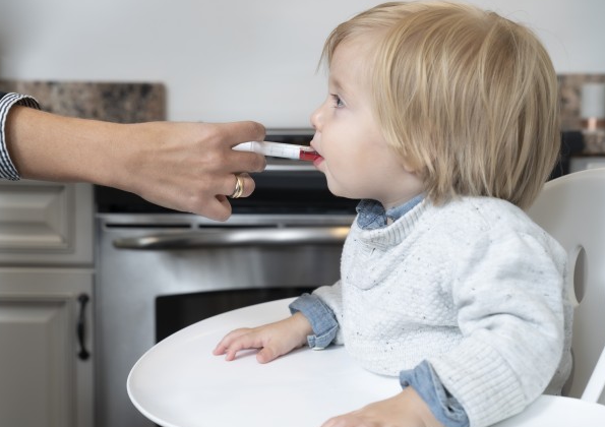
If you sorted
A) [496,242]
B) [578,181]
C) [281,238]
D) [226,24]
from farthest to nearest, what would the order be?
[226,24]
[281,238]
[578,181]
[496,242]

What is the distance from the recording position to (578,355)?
1.02 m

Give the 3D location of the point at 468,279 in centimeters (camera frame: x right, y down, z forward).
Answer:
(16, 6, 81)

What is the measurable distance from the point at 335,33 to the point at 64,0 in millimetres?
1573

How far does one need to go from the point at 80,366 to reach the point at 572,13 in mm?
1617

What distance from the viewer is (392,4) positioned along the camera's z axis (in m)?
0.97

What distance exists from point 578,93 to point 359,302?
1549 mm

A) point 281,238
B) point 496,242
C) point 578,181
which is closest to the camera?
point 496,242

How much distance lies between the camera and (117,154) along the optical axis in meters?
1.10

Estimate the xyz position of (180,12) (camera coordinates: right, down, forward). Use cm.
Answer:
(-35, -57, 233)

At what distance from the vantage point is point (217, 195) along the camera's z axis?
3.63 ft

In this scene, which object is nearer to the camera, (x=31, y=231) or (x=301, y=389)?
(x=301, y=389)

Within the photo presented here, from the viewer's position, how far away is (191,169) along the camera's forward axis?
1078 millimetres

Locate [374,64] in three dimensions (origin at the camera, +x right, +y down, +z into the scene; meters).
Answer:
(0.08, -0.17, 0.93)

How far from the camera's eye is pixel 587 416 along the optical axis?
2.35 ft

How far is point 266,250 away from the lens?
5.86 feet

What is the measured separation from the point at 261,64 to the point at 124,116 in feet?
1.37

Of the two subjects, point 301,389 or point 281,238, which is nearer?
point 301,389

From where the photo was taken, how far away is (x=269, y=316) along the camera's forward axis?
1.07 meters

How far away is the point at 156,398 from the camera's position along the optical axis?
31.6 inches

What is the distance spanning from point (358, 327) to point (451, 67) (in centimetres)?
31

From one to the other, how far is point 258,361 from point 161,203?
11.8 inches

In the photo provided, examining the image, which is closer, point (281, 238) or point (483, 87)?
point (483, 87)
